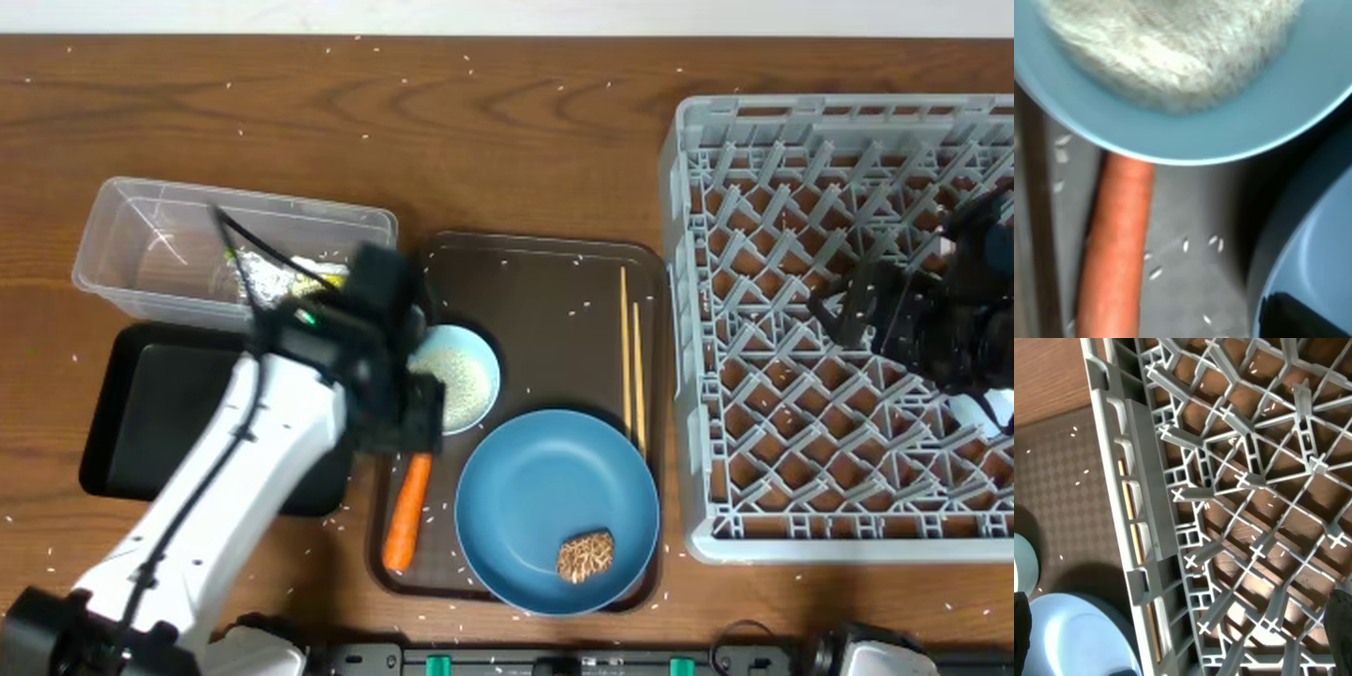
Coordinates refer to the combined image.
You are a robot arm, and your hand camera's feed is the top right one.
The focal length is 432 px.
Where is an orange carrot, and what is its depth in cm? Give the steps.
Pixel: (1116, 272)
Edge pixels: (1082, 273), (1140, 278)
Apparent span = sqrt((1140 - 1082)^2 + (278 - 273)^2) = 58 px
Actual span: about 2.7 cm
Depth = focal length * actual span / apparent span = 432 * 2.7 / 58 = 20.1 cm
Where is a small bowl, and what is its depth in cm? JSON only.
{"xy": [1225, 71], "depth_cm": 15.9}
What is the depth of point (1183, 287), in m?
0.216
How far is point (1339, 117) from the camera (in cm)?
18.4
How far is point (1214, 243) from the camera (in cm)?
20.7
